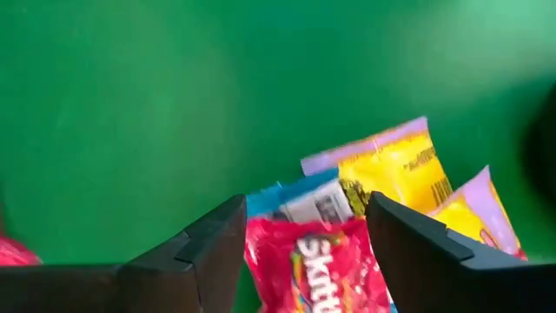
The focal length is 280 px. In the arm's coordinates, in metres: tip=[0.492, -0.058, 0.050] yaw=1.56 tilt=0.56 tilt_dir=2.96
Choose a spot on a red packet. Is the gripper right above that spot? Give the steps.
Red packet: pixel (314, 260)
Going straight down, the gripper lands at: (295, 207)
Error right in the image ≈ 0.007 m
Error up in the image ≈ -0.025 m
Image right, in the arm's axes = (cos(yaw), sin(yaw)) = (cos(1.56), sin(1.56)) = (0.011, 1.000)
Image up, in the arm's axes = (-sin(yaw), cos(yaw)) = (-1.000, 0.011)
Move = error right × image right + error up × image up = 0.007 × (0.011, 1.000) + (-0.025) × (-1.000, 0.011) = (0.025, 0.007) m
Goal = tip + move = (0.492, -0.058) + (0.025, 0.007) = (0.517, -0.051) m
Length of the move = √(0.025² + 0.007²) = 0.026 m
Lined up (within 0.02 m)? 0.026 ≥ 0.02, so no
